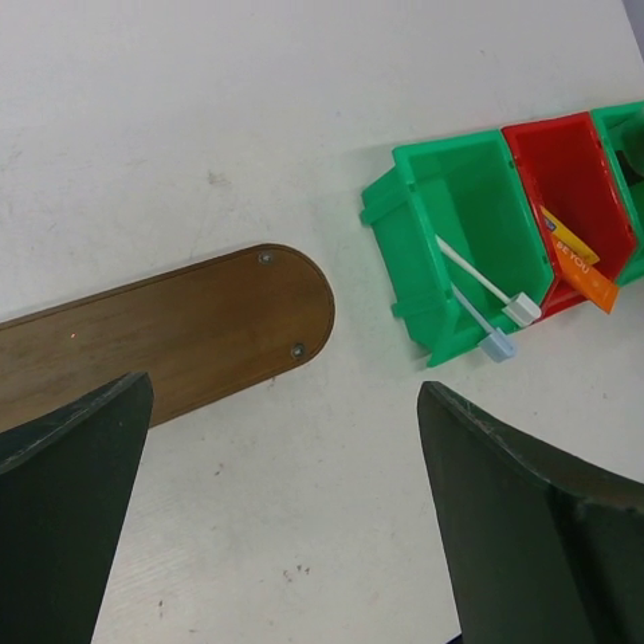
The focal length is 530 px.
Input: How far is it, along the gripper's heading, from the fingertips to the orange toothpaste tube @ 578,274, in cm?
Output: 27.9 cm
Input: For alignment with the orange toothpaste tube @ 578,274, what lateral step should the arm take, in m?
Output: 0.267 m to the right
